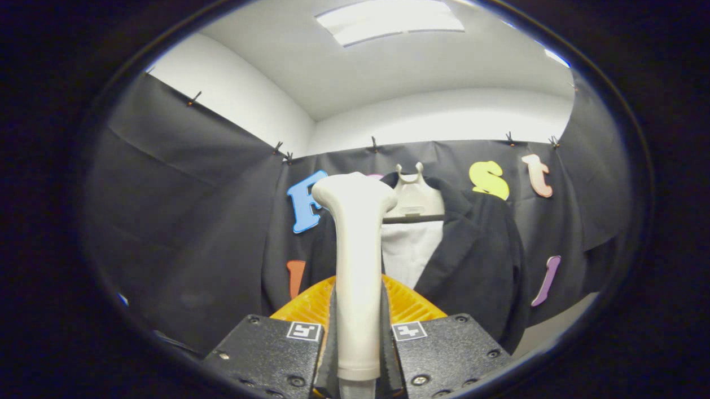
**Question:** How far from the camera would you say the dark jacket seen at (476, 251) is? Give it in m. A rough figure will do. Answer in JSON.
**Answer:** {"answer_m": 0.24}

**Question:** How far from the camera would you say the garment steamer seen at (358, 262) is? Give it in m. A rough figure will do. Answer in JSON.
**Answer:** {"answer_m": 0.12}

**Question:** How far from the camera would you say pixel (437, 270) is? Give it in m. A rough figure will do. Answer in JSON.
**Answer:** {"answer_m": 0.24}

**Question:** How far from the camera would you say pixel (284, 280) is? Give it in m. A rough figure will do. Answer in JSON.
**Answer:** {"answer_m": 0.78}

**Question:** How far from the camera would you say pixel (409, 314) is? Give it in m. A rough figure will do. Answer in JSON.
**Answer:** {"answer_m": 0.08}

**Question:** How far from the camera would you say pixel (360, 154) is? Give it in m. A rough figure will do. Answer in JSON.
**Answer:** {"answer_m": 1.05}

